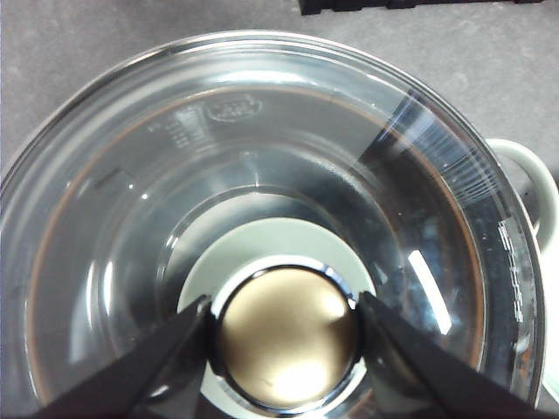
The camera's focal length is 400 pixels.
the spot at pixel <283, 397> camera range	4 inches
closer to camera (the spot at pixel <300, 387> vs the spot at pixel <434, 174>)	the spot at pixel <300, 387>
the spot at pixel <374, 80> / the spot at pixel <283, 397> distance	6 inches
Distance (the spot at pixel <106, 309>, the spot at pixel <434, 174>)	7 inches
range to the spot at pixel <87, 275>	8 inches
